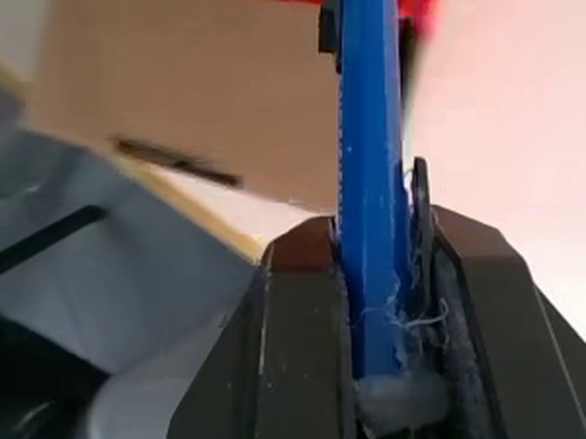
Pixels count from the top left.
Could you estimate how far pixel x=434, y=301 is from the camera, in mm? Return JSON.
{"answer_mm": 78}
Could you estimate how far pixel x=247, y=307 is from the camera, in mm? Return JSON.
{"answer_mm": 74}
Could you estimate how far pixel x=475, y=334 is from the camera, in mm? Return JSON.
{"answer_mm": 68}
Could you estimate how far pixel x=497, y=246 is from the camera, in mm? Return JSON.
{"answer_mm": 79}
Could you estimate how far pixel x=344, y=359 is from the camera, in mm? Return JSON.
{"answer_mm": 66}
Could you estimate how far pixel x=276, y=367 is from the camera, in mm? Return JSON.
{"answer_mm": 65}
